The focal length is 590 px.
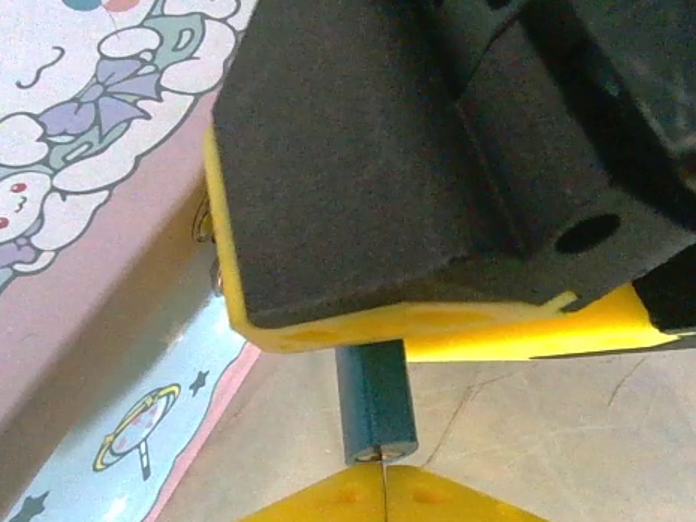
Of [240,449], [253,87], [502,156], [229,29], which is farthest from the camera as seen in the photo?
[240,449]

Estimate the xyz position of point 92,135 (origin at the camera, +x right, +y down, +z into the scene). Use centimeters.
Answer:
(-4.1, -2.0, 9.8)

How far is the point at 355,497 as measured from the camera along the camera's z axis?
0.258 feet

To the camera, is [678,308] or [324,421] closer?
[678,308]

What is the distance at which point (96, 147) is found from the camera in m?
0.10

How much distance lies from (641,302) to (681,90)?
0.06 m

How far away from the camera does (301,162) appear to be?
0.218 feet

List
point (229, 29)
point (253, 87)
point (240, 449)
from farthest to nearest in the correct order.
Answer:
point (240, 449) > point (229, 29) > point (253, 87)

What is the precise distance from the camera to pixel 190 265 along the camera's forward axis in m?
0.10

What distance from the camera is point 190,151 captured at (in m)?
0.10

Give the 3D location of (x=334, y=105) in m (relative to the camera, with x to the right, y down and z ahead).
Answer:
(-0.001, -0.017, 0.063)

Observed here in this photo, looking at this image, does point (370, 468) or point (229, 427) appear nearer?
point (370, 468)

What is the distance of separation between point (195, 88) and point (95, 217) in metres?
0.03

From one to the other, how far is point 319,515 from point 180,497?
8.1cm

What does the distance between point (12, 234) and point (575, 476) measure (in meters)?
0.13

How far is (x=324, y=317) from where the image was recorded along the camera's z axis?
0.208ft

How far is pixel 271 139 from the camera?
0.237 feet

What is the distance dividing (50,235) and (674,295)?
9.1cm

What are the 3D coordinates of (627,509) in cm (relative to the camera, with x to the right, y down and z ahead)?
(6.6, 5.9, 13.3)

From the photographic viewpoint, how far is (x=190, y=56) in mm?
106

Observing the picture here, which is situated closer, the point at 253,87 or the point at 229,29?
the point at 253,87

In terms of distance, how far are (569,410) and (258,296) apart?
10.7cm

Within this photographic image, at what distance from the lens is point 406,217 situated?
0.05 m
